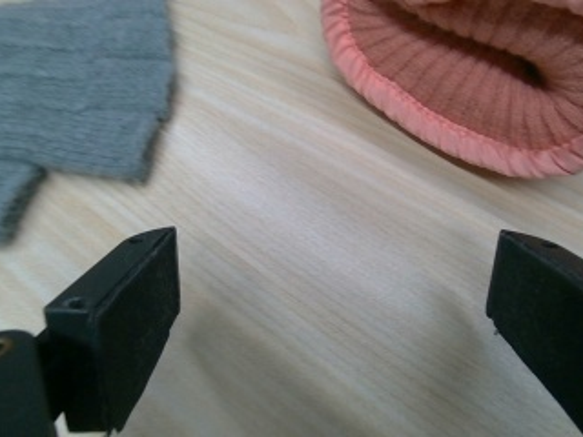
Tell me if the spot at 439,115 is beyond 0.23 m from the camera. Return a boolean.
Answer: False
Please give distance of the spot at 296,263 from the spot at 208,141.
Answer: Around 0.053 m
Of the spot at 197,321 and the spot at 208,141, which sits deeper in the scene?
Answer: The spot at 208,141
Tell me the distance from the viewpoint to the spot at 332,135.
Answer: Around 0.137 m
